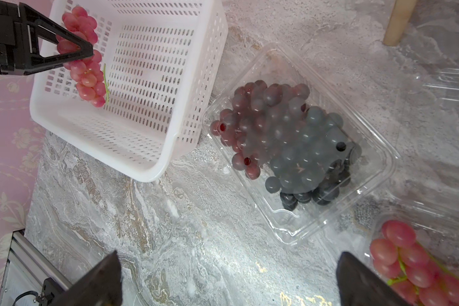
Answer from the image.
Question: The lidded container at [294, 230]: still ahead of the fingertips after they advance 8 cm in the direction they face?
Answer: yes

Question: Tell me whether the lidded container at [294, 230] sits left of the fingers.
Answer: no

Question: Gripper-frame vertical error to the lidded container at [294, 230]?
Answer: 12.6 cm down

